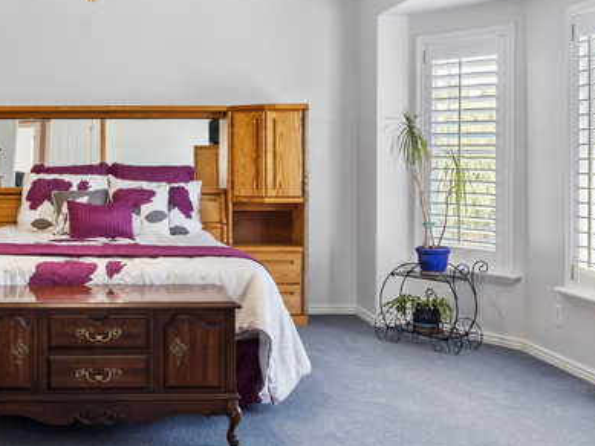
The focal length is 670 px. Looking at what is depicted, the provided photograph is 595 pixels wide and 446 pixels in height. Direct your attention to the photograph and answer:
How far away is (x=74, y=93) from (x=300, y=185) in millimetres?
1889

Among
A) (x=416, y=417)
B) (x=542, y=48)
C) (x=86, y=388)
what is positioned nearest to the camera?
(x=86, y=388)

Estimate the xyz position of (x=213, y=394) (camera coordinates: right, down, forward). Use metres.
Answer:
(-0.37, 0.71, 2.87)

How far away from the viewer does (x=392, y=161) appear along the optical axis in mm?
5302

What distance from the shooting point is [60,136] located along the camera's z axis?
15.9 feet

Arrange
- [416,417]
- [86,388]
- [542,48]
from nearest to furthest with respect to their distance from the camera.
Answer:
[86,388] < [416,417] < [542,48]

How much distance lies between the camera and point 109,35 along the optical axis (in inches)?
198

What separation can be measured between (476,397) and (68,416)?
2.16 m

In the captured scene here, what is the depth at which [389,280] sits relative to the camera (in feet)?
17.5

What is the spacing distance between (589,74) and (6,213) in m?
3.83

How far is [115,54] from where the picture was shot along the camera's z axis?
505cm

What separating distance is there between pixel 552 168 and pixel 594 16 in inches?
35.9

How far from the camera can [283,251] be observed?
513 cm

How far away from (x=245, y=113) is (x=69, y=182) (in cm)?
142

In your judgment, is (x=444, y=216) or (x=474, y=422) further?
(x=444, y=216)

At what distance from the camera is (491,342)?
200 inches

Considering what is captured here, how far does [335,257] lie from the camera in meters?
5.63

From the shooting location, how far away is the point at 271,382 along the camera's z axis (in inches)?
126

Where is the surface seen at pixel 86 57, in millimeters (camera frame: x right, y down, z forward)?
(-1658, -1315, 4993)

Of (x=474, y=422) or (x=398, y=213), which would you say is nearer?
(x=474, y=422)

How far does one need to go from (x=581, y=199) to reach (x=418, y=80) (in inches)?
55.7

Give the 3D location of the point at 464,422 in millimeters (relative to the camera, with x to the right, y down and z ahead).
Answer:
(693, 902, 3523)

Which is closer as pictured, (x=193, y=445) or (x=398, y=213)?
(x=193, y=445)
